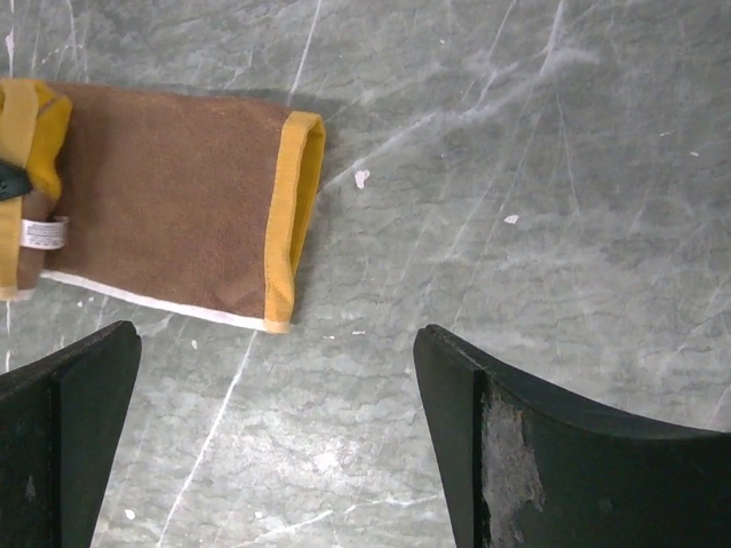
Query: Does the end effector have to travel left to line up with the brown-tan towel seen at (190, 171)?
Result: Yep.
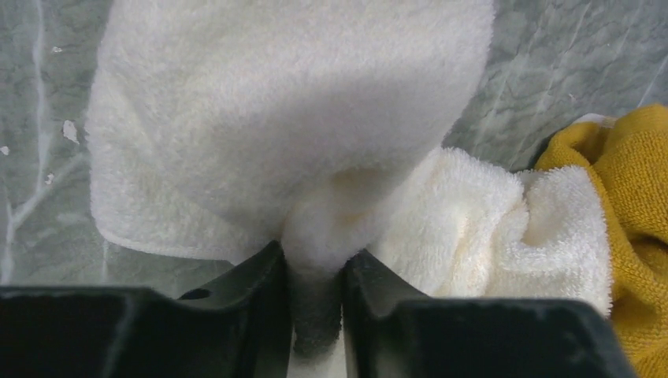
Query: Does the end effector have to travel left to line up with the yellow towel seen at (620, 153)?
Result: Nope.
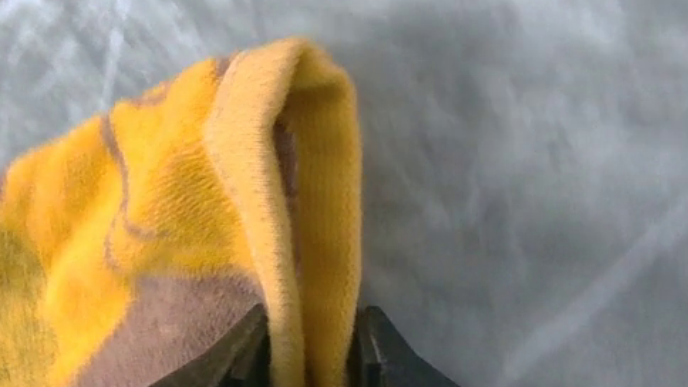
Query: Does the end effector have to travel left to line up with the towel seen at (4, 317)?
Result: Yep.
